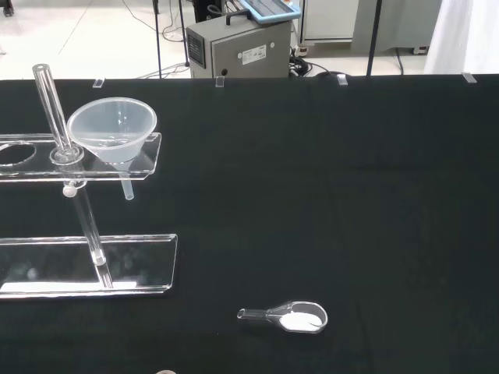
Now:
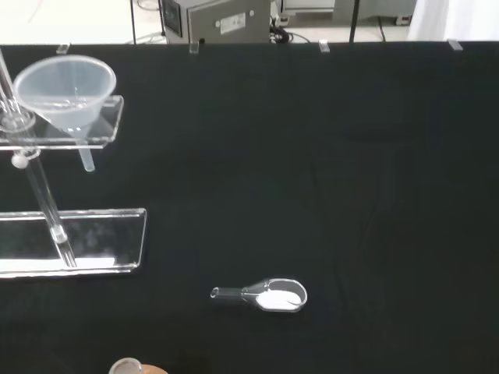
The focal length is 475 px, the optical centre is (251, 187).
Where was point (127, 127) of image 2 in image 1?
[161, 159]
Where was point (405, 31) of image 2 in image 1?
[422, 61]
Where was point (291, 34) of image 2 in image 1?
[310, 64]
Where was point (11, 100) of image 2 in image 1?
[63, 135]
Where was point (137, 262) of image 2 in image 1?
[170, 284]
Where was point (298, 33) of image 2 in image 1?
[317, 63]
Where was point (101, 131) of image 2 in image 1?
[143, 164]
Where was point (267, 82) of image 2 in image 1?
[289, 114]
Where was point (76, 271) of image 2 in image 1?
[113, 292]
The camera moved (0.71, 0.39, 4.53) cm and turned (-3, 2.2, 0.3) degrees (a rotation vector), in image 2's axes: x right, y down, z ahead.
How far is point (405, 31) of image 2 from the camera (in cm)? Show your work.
In image 1: (422, 61)
Lens distortion: small
Corrected for the turn = (422, 61) rotated by (3, -2.2, -0.3) degrees = (403, 35)
Shift in y = 35 - 31 = 4 px, too small to triangulate
Estimated depth ≈ 265.0 cm
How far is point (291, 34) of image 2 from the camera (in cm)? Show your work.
In image 1: (310, 64)
Lens distortion: small
Corrected for the turn = (310, 64) rotated by (3, -2.2, -0.3) degrees = (292, 37)
Shift in y = 37 - 34 = 3 px, too small to triangulate
Estimated depth ≈ 264.7 cm
